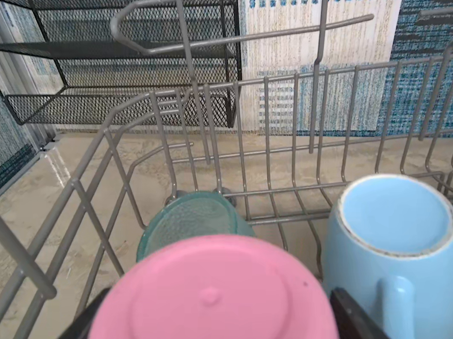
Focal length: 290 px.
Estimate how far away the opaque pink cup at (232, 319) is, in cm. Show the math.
Real size ≈ 5.7 cm
Endpoints: (94, 319), (333, 319)
Size in pixels = 333 - 94 = 239 px
Depth = focal length × real size / size in pixels = 290 × 5.7 / 239 = 6.9 cm
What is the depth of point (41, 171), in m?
0.47
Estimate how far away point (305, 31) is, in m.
0.24
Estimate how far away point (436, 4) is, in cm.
38.8
